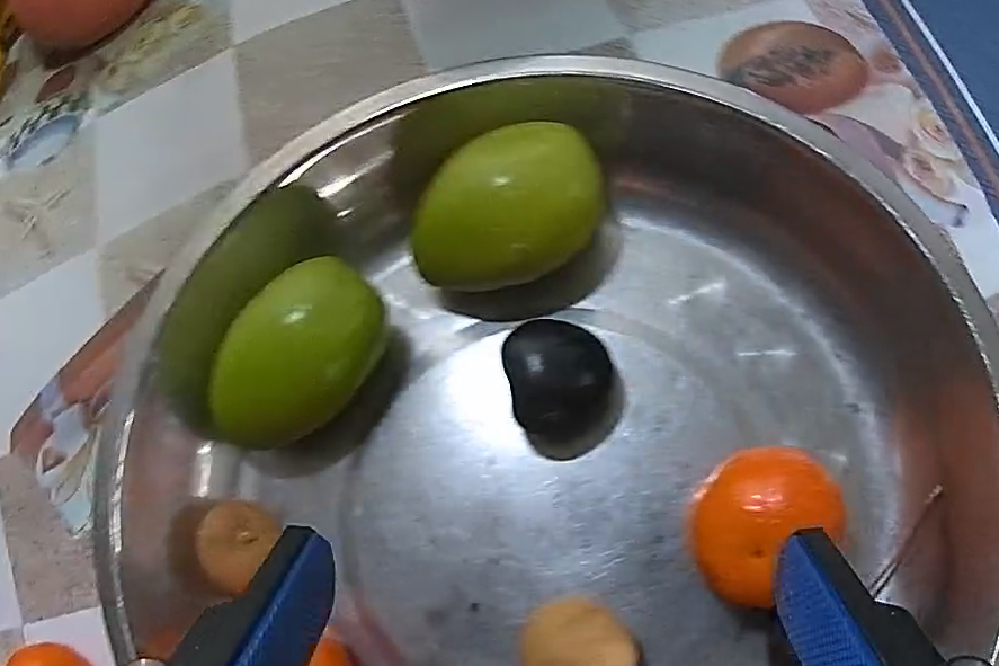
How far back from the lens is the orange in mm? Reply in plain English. 138mm, roughly.
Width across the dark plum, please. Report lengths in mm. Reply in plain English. About 25mm.
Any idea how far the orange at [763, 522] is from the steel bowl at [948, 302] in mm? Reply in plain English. 70mm
